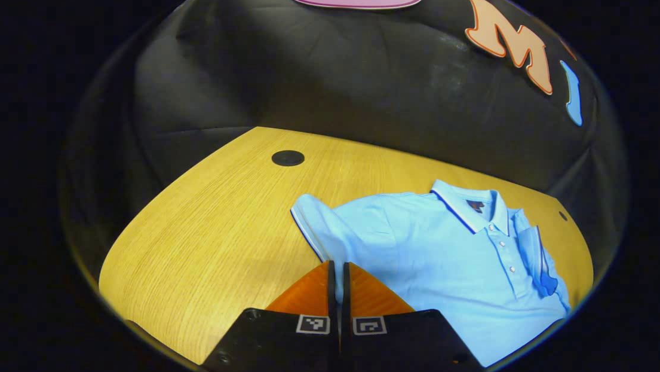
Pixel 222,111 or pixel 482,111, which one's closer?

Pixel 482,111.

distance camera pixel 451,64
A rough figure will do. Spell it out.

Two hundred thirty-three millimetres.

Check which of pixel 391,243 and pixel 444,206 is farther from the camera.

Pixel 444,206.

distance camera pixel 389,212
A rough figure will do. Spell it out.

Two hundred twelve millimetres.

